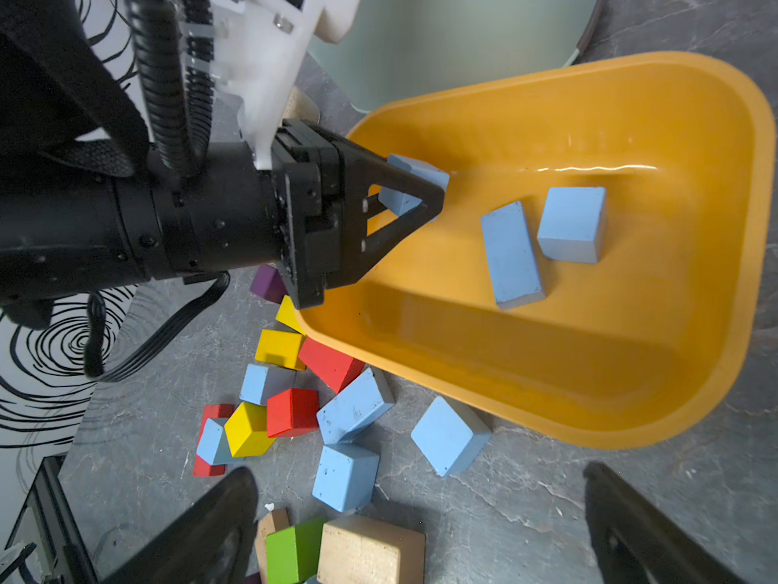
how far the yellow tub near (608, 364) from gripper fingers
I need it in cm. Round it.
13 centimetres
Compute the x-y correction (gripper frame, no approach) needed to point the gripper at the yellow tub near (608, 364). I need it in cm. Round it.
right by 10 centimetres, then down by 3 centimetres
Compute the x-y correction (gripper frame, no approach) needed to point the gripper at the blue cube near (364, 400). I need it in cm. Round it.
left by 4 centimetres, then down by 9 centimetres
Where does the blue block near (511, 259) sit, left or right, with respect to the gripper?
right
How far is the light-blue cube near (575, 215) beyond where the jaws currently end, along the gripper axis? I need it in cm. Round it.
12 centimetres
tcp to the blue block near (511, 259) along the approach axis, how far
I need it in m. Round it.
0.13 metres
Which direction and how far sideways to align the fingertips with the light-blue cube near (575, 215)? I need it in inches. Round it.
right by 3 inches
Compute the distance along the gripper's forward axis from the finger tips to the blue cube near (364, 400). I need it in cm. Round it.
12 centimetres
